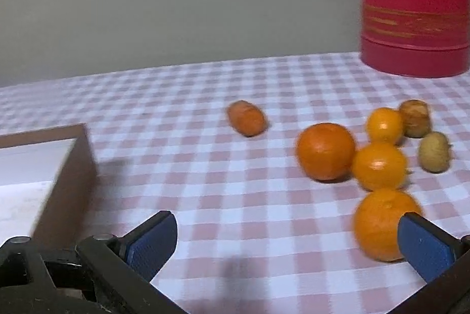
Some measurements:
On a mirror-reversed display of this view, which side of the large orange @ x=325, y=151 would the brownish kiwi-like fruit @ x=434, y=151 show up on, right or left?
Left
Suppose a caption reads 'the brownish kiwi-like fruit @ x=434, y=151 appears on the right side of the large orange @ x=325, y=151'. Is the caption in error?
No
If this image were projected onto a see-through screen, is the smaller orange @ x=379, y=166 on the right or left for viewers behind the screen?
Left
